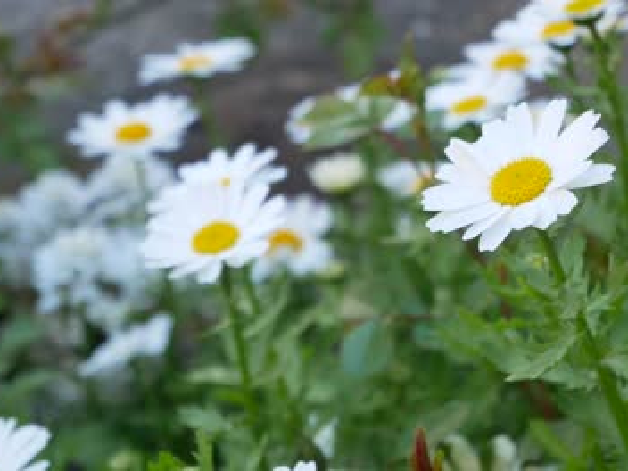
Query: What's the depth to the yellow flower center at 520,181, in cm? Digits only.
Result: 45.8
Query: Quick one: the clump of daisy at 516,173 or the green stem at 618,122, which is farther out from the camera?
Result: green stem
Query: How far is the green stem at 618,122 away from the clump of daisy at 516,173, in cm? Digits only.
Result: 10.7
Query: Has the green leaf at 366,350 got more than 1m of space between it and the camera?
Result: No.
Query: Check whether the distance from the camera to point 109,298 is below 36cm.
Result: No.
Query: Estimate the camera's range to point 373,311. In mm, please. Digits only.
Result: 624
